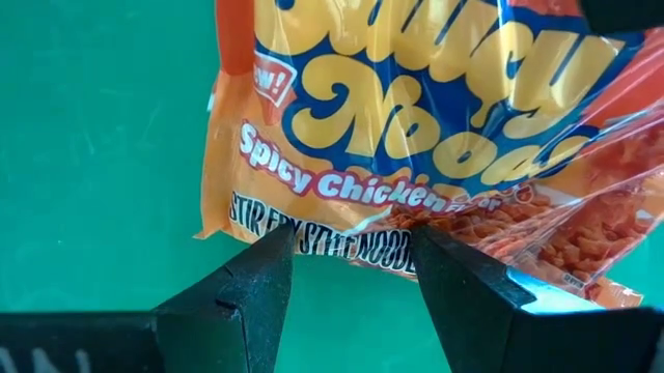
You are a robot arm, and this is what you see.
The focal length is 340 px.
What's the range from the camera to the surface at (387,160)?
approximately 3.4 in
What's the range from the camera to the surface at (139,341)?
approximately 1.4 in
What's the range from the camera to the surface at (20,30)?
approximately 5.1 in
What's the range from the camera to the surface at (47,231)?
approximately 5.4 in
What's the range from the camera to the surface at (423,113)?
approximately 3.2 in
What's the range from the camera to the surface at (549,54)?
approximately 2.9 in
